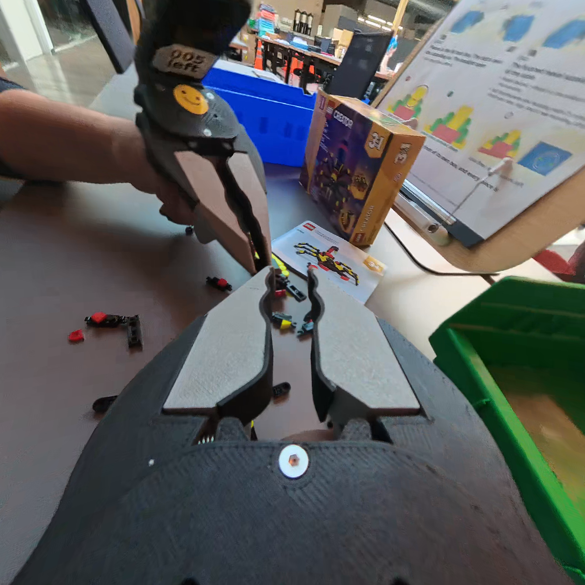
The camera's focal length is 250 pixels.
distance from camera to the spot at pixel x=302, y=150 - 48.0 cm
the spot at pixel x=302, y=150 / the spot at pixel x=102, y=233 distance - 37.9 cm
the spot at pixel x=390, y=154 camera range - 26.1 cm
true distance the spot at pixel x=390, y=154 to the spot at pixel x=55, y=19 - 693.7 cm
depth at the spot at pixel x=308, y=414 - 18.0 cm
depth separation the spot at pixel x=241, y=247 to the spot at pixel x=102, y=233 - 7.3 cm
